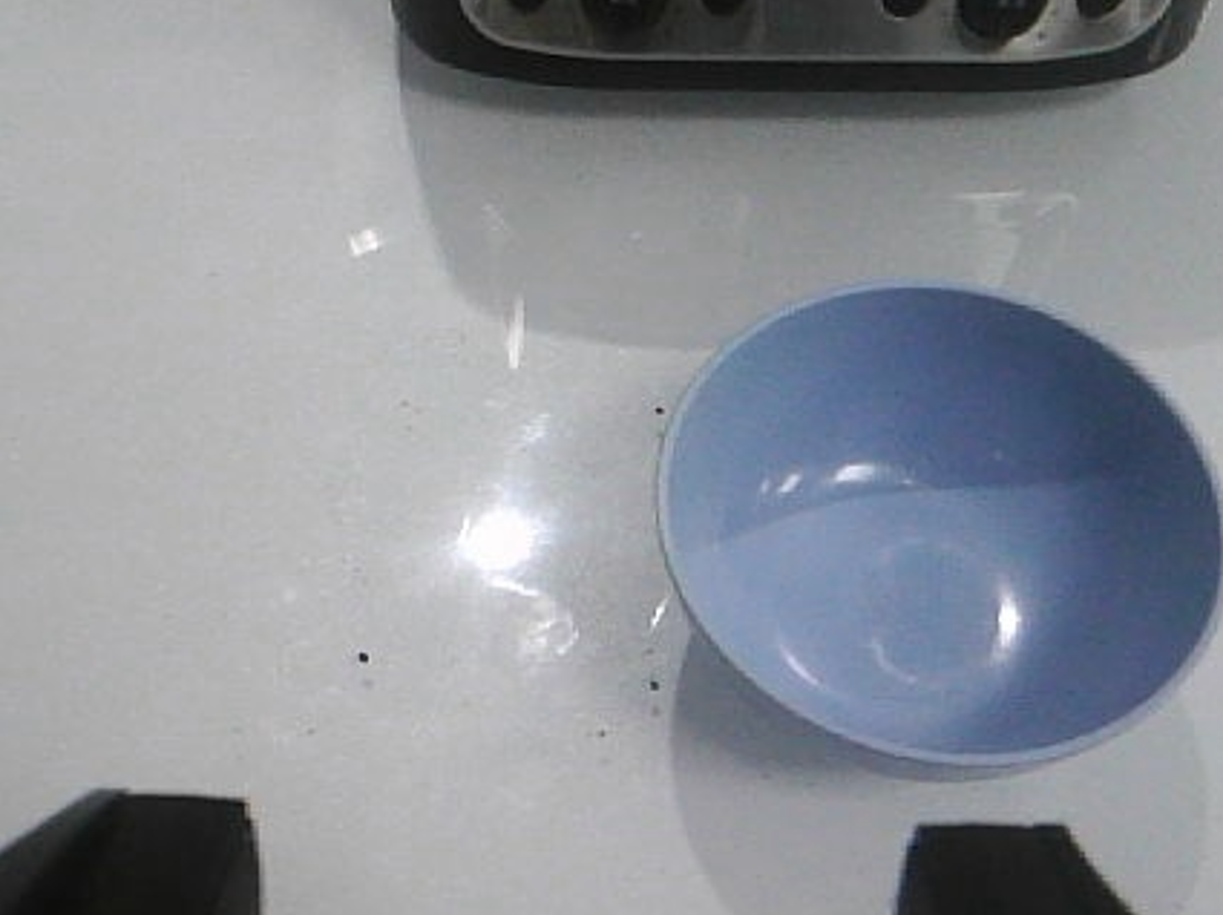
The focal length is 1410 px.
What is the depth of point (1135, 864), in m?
0.352
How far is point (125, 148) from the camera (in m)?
0.467
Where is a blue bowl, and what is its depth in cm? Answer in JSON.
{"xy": [945, 516], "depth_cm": 39.6}
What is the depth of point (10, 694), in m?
0.371
